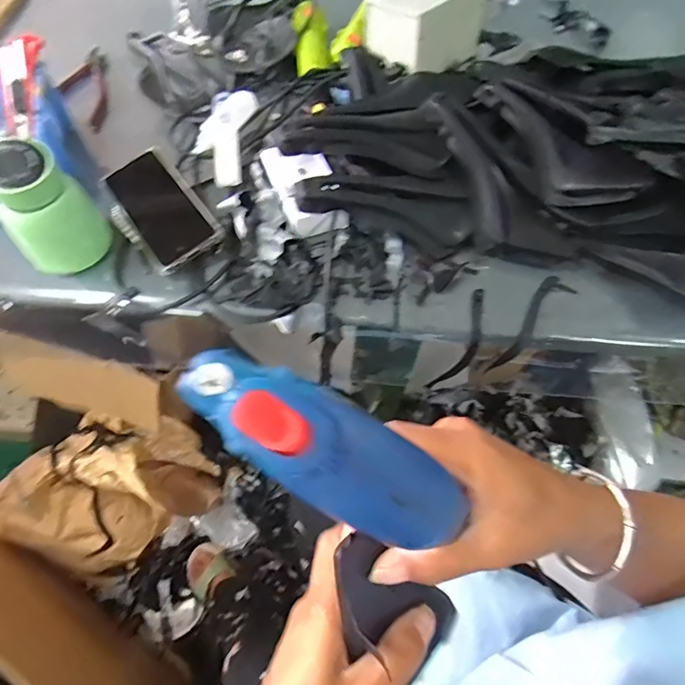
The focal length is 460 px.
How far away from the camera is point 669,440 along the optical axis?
3.761 feet

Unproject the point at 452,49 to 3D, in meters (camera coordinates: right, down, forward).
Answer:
(0.159, -0.423, 0.667)

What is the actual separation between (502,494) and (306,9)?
746 mm

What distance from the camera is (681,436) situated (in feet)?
3.721

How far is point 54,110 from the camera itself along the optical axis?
0.563 metres

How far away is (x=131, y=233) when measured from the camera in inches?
20.31

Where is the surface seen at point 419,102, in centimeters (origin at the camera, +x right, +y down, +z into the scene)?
(9.0, -28.2, 54.3)

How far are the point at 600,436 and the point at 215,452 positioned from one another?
35.34 inches

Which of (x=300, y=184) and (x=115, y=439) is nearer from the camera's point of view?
(x=300, y=184)

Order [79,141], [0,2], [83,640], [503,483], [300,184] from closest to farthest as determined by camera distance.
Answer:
[503,483]
[300,184]
[79,141]
[0,2]
[83,640]

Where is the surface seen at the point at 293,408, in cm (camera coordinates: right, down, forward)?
(-1.5, 2.1, 14.5)

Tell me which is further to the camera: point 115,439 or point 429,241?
point 115,439

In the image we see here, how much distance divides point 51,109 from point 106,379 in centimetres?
73.6

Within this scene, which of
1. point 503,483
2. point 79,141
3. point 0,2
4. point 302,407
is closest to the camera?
point 302,407

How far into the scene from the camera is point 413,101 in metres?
0.544

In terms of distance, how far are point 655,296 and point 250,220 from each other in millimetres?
456

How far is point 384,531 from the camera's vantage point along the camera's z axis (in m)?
0.179

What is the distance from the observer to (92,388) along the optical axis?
44.42 inches

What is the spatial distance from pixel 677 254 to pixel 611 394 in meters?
0.678

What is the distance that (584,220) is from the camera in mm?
523

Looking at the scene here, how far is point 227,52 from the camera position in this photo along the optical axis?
0.657 m

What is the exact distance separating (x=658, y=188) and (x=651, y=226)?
4.2cm

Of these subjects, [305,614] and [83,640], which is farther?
[83,640]
